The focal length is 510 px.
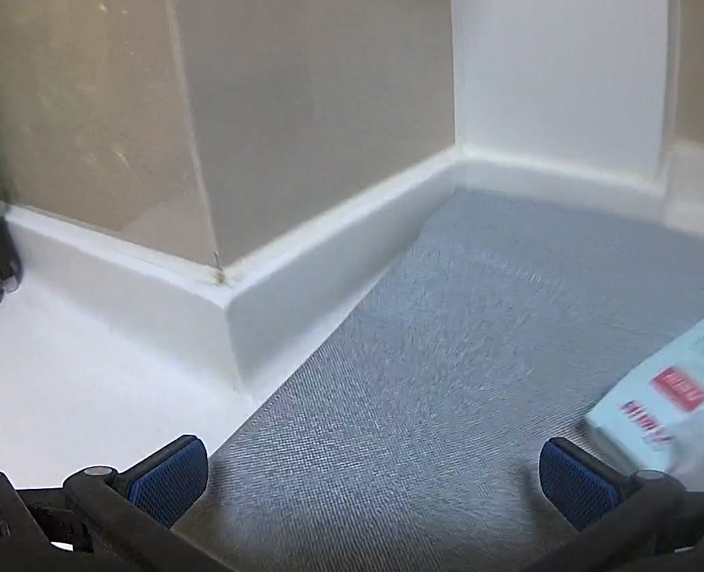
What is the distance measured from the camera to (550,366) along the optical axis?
198mm

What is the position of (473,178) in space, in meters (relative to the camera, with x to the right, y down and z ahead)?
(0.084, -0.076, 0.347)

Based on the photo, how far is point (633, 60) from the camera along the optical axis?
26.6 centimetres

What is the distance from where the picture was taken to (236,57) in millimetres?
194

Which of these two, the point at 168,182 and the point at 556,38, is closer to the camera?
the point at 168,182

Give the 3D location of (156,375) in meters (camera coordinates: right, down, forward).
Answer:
(-0.101, 0.044, 0.247)

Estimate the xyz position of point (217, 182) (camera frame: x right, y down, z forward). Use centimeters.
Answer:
(-5.6, -4.3, 20.4)

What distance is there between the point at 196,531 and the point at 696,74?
46.7 cm

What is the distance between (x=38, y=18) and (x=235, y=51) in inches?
5.20

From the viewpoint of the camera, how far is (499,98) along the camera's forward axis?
1.067ft

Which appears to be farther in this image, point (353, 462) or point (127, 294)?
point (127, 294)

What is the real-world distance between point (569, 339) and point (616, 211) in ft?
0.475

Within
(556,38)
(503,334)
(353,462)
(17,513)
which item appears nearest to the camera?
(17,513)

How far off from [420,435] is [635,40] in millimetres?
273

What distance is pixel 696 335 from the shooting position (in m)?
0.177

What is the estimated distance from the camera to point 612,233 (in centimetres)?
28.3

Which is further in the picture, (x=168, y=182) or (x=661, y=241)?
(x=661, y=241)

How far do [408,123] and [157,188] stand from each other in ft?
0.523

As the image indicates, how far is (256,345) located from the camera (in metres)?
0.228

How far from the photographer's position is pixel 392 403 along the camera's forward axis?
0.628 ft

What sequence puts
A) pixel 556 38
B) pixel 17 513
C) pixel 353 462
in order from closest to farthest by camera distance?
pixel 17 513 < pixel 353 462 < pixel 556 38

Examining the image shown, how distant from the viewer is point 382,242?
0.284 meters

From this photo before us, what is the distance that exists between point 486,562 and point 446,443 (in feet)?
0.164
